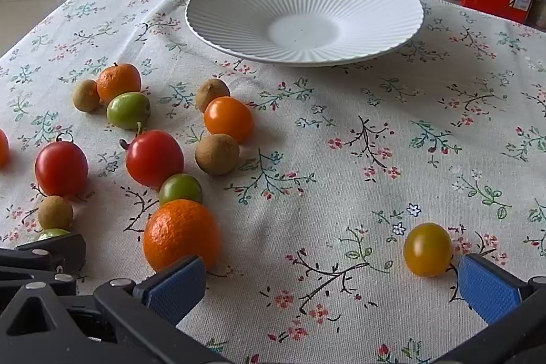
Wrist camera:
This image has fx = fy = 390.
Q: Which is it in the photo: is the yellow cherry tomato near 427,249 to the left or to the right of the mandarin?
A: Right
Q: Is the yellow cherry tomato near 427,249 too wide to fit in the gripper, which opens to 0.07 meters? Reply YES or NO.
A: NO
